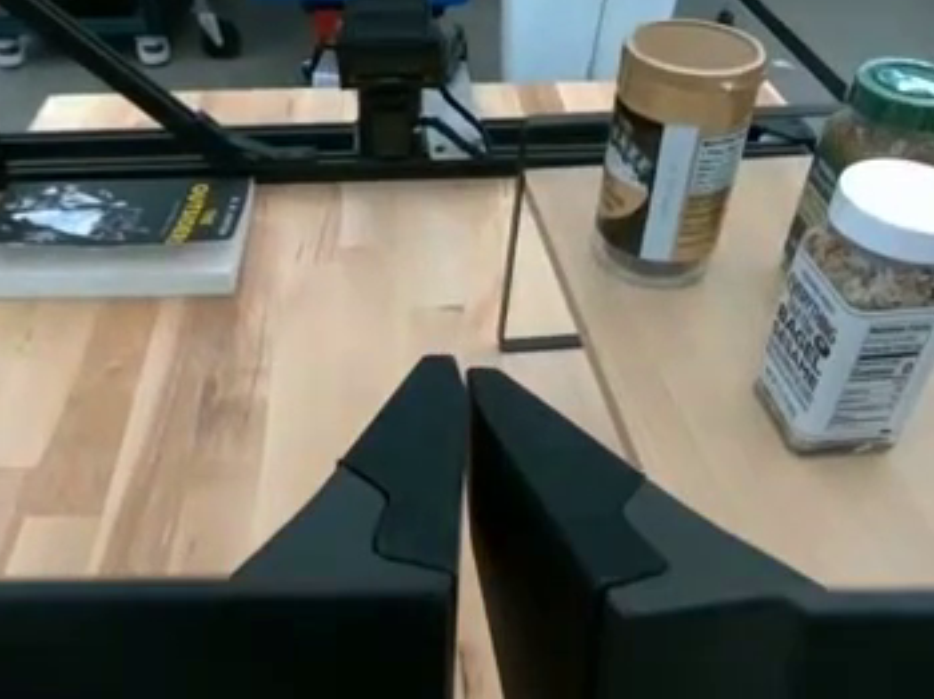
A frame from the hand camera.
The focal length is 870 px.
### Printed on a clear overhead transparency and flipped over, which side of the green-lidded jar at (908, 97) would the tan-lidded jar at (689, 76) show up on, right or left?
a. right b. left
a

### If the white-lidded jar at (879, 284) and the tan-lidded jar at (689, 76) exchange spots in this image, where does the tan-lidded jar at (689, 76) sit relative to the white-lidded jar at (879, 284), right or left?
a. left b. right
b

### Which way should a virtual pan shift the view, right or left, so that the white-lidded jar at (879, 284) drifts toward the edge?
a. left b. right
a

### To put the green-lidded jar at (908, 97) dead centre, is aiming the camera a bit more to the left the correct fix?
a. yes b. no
b

